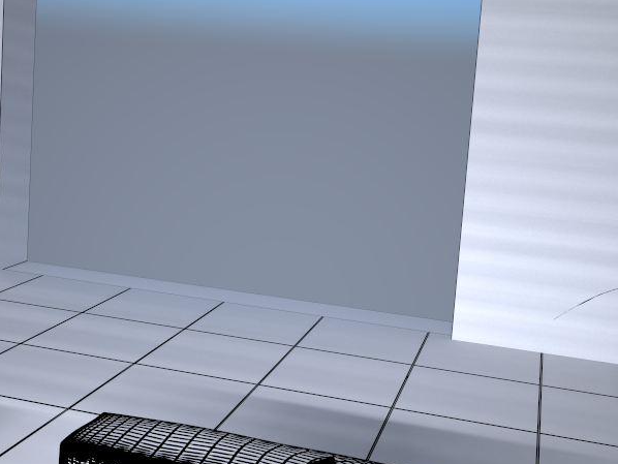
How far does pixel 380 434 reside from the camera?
368cm

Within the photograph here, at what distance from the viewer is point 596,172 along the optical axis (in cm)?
467

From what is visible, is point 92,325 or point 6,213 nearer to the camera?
point 92,325

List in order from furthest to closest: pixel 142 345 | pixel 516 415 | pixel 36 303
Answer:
pixel 36 303, pixel 142 345, pixel 516 415

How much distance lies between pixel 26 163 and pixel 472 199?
290cm

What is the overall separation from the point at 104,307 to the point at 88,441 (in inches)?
120

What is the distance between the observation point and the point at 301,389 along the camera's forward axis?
4.10m

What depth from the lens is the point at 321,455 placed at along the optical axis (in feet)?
7.00

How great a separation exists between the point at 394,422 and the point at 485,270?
136 centimetres

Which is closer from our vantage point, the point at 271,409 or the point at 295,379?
the point at 271,409

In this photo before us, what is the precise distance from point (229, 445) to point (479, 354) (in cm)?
286

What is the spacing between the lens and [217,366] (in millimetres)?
4305

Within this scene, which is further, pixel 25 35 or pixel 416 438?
pixel 25 35

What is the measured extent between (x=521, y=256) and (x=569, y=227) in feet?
0.95

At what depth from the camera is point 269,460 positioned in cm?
208

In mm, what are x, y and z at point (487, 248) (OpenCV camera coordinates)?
(943, 84, 4882)

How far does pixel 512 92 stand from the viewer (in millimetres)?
4713

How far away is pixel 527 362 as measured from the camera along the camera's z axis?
186 inches

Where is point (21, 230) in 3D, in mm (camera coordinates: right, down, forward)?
(-1882, -7, 5915)

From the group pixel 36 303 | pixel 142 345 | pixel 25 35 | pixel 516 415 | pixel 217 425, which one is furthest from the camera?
pixel 25 35

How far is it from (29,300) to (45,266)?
32.9 inches

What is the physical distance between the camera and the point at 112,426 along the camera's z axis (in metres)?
2.20

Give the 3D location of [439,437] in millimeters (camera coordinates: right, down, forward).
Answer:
(515, 809, 3698)
